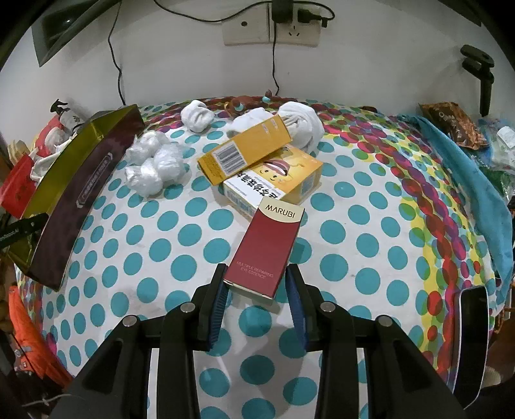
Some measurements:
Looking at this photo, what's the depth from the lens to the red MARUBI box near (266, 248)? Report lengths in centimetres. 10.9 centimetres
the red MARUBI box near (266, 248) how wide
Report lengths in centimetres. 2.8 centimetres
